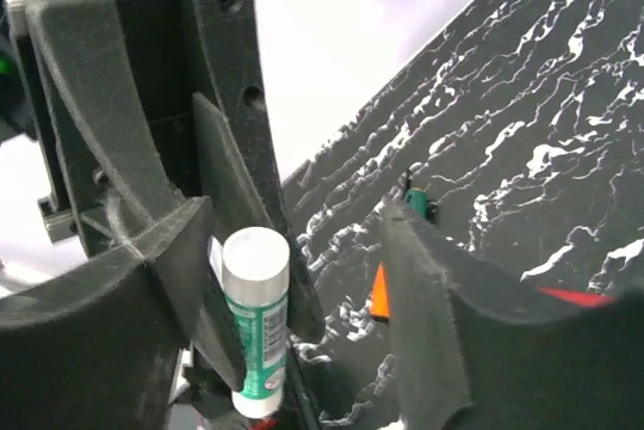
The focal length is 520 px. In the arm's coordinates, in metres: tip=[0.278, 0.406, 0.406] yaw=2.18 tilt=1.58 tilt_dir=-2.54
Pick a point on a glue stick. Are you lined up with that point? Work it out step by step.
Glue stick: pixel (255, 247)
Where the gripper would land, going straight down: below the picture
Offset right in the picture ≈ -0.010 m
Offset up in the picture ≈ -0.011 m (measured in the arm's xy plane; from this camera angle, the point appears above the landing spot)
Picture right, in the arm's axes = (cos(yaw), sin(yaw)) = (cos(2.18), sin(2.18)) = (-0.572, 0.820)
Picture up, in the arm's axes = (-sin(yaw), cos(yaw)) = (-0.820, -0.572)
Move = offset right × picture right + offset up × picture up = -0.010 × (-0.572, 0.820) + (-0.011) × (-0.820, -0.572) = (0.015, -0.002) m
Goal = tip + move = (0.278, 0.406) + (0.015, -0.002) = (0.293, 0.404) m
Distance to move = √(0.015² + (-0.002)²) = 0.015 m
Lined up (within 0.02 m)? 0.015 < 0.02, so yes
